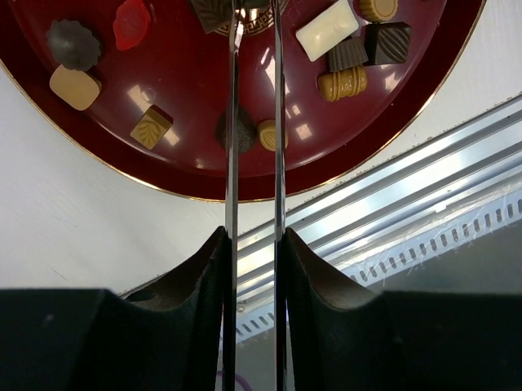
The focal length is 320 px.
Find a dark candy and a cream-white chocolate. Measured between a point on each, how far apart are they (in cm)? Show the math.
Dark candy: at (387, 42), depth ≈ 20.7 cm
Cream-white chocolate: at (336, 24), depth ≈ 19.8 cm
Difference across the image ≈ 3.6 cm
Depth difference = 20.7 - 19.8 = 0.9 cm
Straight-line distance = √(difference across the image² + depth difference²) = √(3.6² + 0.9²) = 3.7 cm
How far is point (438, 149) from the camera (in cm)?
27.1
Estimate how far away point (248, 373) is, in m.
0.406
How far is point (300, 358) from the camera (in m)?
0.080
